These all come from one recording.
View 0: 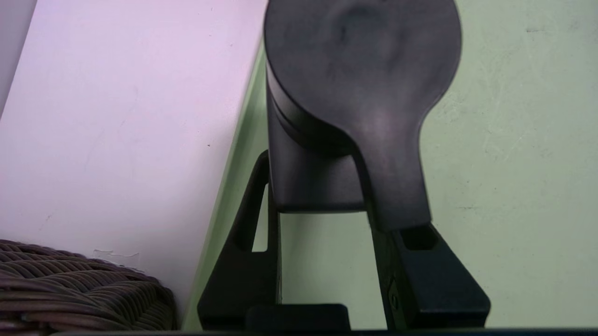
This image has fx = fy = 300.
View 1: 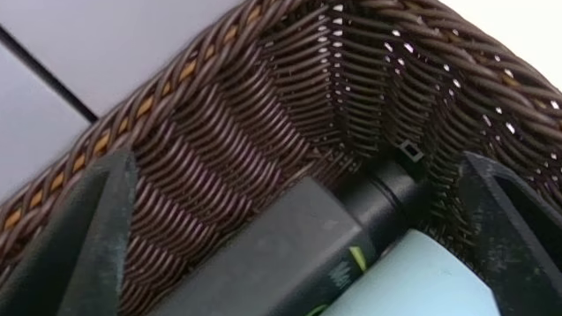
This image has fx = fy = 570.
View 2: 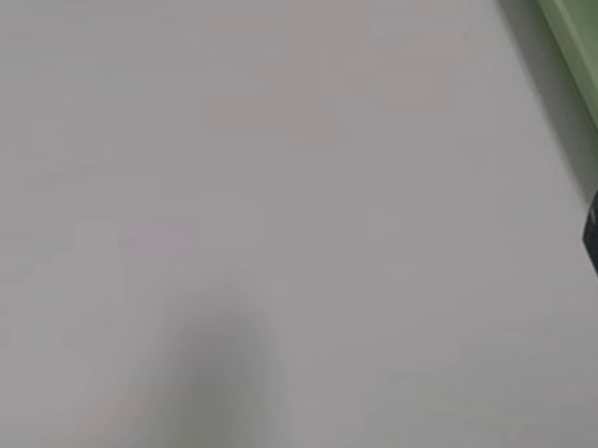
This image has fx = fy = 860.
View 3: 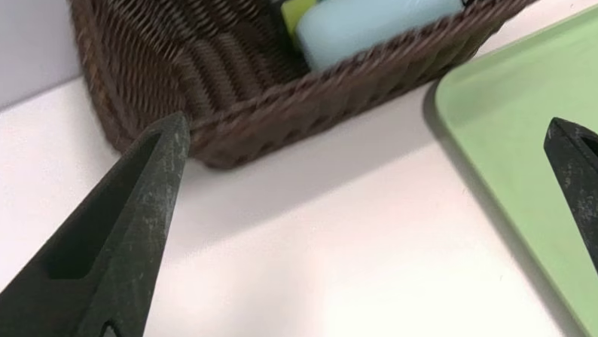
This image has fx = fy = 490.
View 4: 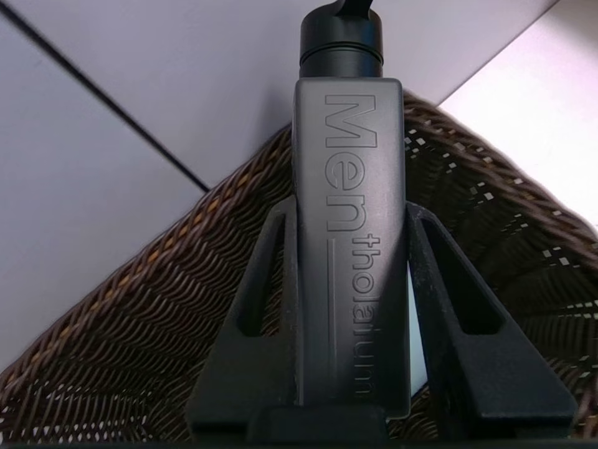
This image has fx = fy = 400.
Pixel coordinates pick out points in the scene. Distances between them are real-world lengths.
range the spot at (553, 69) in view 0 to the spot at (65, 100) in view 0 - 12.4 inches
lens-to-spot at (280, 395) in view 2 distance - 8.4 inches
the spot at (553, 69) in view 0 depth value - 6.9 inches
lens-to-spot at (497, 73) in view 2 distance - 10.4 inches
